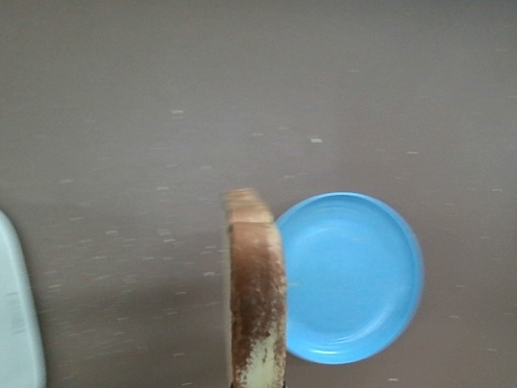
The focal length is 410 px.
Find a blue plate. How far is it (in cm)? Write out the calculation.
Location: (352, 251)
Edge pixels: (346, 193), (359, 360)
Size in the image = √((359 − 346)² + (360 − 193)²) = 168 px
Real size ≈ 19.7 cm
Depth = focal length × real size ÷ size in the image = 410 × 19.7 ÷ 168 = 48.1 cm
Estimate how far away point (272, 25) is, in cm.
44.0
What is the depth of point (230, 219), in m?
0.152
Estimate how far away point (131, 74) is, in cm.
41.5
